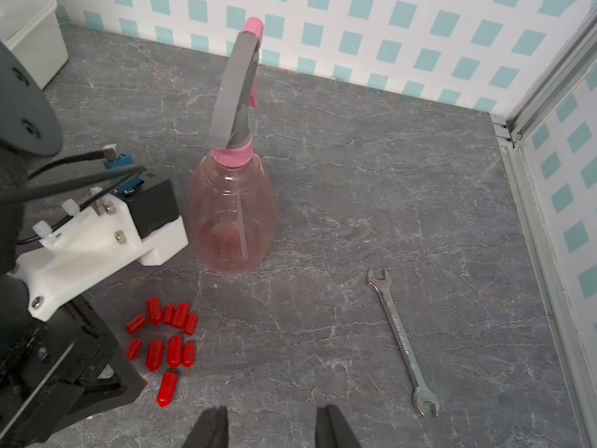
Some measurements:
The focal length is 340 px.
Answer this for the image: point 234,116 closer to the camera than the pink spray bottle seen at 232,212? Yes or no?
yes
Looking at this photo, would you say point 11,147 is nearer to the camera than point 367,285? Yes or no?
yes
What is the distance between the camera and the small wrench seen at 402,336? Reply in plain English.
33.0 centimeters.
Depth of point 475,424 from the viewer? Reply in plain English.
About 30.2 centimeters.
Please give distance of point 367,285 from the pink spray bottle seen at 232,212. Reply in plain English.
About 16.7 centimeters apart.
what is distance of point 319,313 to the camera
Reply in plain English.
Roughly 33.1 centimeters.
